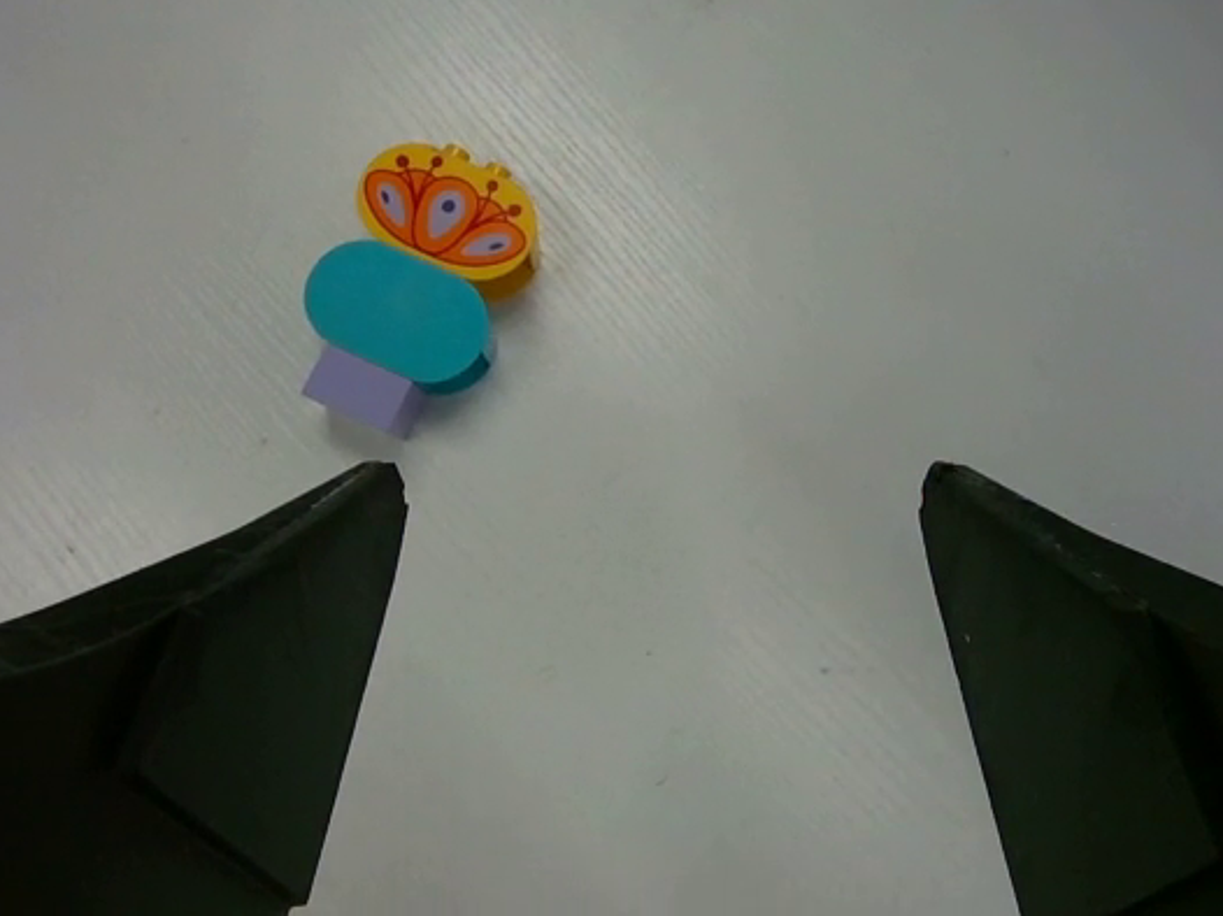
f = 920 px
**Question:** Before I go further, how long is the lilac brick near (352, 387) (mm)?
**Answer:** Roughly 35 mm.

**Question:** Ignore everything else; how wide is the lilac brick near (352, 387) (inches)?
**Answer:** Roughly 0.7 in.

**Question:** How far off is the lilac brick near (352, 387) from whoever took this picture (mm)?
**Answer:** Roughly 298 mm.

